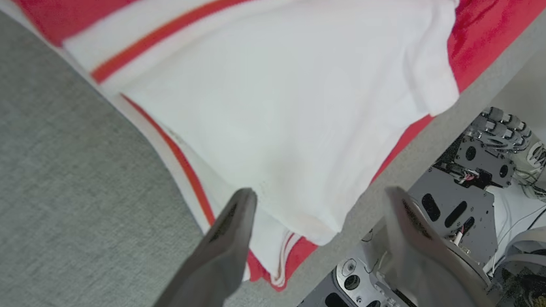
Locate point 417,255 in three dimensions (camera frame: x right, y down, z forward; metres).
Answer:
(0.035, 0.024, 0.072)

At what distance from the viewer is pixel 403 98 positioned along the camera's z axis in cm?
15.5

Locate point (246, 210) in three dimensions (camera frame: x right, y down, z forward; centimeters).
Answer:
(-0.7, 1.7, 9.4)

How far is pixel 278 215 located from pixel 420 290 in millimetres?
86

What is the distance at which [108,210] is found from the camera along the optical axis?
0.132 meters

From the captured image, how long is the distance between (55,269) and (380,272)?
0.332m

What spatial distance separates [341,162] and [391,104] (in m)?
0.038

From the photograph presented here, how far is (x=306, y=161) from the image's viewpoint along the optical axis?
0.147 meters

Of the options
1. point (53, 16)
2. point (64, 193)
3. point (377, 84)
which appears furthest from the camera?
point (377, 84)

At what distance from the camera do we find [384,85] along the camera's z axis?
15.0cm

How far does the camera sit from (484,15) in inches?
6.39

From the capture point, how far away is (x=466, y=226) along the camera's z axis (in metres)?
0.412

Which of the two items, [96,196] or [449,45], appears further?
[449,45]

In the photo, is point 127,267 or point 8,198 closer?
point 8,198

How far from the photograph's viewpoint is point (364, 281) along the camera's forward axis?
1.313 ft

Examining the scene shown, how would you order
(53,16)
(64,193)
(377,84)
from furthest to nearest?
(377,84), (64,193), (53,16)

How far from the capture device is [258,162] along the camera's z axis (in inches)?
5.50

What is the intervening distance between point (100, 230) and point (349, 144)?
0.112 metres

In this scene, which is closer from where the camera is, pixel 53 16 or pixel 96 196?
pixel 53 16

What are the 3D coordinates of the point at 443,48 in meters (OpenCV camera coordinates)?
(0.085, -0.053, 0.153)

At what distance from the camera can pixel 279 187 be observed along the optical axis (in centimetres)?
14.7

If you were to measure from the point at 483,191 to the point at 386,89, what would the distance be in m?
0.365

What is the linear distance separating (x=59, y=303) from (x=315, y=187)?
0.116 m
